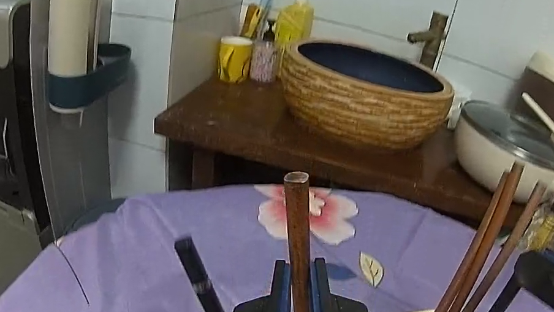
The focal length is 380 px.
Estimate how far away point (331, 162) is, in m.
0.681
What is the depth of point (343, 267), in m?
0.451
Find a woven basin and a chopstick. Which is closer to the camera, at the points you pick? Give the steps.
Woven basin: at (362, 96), depth ≈ 64.6 cm
Chopstick: at (535, 198), depth ≈ 19.1 cm
Depths: 19.1 < 64.6
Answer: chopstick
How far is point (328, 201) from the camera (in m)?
0.564
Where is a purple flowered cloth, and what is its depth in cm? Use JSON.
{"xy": [100, 298], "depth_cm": 32.7}
